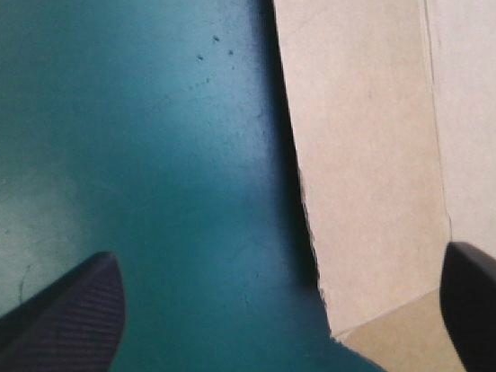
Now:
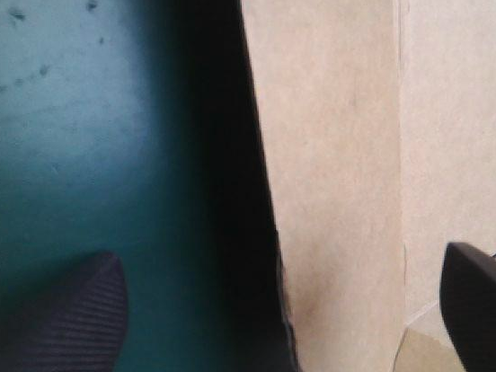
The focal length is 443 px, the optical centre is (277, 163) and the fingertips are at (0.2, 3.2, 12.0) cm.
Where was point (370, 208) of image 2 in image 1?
[389, 166]
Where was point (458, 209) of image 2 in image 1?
out of view
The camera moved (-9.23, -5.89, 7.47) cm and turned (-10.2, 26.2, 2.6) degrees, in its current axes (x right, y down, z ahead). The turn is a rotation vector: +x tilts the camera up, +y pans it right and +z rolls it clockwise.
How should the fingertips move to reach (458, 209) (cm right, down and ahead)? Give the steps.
Same point in image 1: out of view, so can't triangulate
Depth by eye ~ 23.3 cm
Right of the camera = (x - centre x) * depth / focal length = (458 - 277) * 23.3 / 443 = 9.5 cm
Down from the camera = (y - centre y) * depth / focal length = (209 - 163) * 23.3 / 443 = 2.4 cm
Offset = (right, down, depth) - fingertips = (9.5, 2.4, 23.3) - (0.2, 3.2, 12.0) = (9.3, -0.8, 11.3) cm
Between the fingers? no
